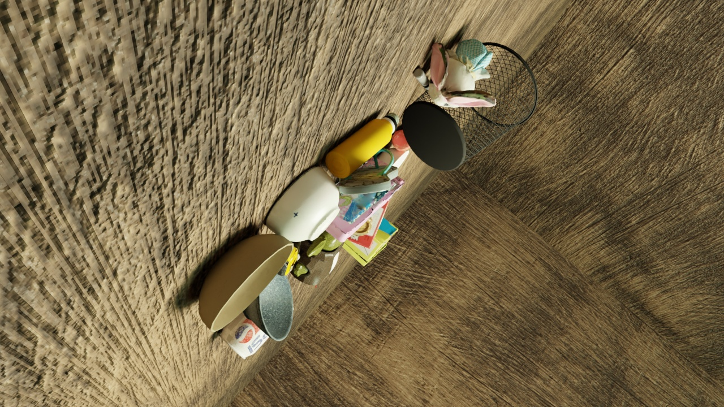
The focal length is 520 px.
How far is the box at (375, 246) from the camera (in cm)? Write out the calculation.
Edge pixels: (352, 256), (389, 221)
Real size ≈ 13.6 cm
Size in the image = sqrt((389 - 352)^2 + (256 - 221)^2) = 51 px
Depth = focal length * real size / size in the image = 520 * 13.6 / 51 = 138.7 cm
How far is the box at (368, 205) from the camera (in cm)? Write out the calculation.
Edge pixels: (328, 233), (397, 168)
Real size ≈ 16.8 cm
Size in the image = sqrt((397 - 328)^2 + (233 - 168)^2) = 95 px
Depth = focal length * real size / size in the image = 520 * 16.8 / 95 = 92.0 cm
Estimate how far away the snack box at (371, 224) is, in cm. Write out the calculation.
Edge pixels: (388, 200), (350, 241)
Real size ≈ 12.5 cm
Size in the image = sqrt((388 - 350)^2 + (241 - 200)^2) = 56 px
Depth = focal length * real size / size in the image = 520 * 12.5 / 56 = 116.1 cm
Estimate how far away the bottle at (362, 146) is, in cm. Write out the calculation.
Edge pixels: (329, 171), (398, 116)
Real size ≈ 13.0 cm
Size in the image = sqrt((398 - 329)^2 + (171 - 116)^2) = 88 px
Depth = focal length * real size / size in the image = 520 * 13.0 / 88 = 76.8 cm
